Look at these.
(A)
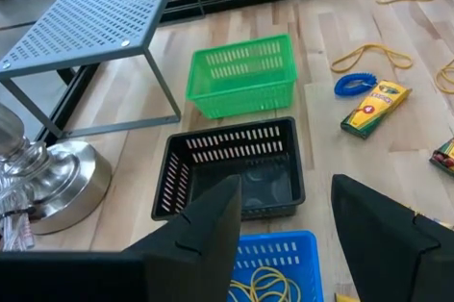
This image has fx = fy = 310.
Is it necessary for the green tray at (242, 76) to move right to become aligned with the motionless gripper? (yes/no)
Yes
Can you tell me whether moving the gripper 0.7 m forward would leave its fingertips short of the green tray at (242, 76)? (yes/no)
No
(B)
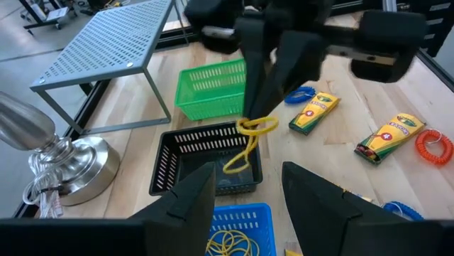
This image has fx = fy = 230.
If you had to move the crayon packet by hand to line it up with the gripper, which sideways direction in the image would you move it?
Left
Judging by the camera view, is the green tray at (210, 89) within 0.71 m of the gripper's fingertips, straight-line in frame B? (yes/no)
Yes
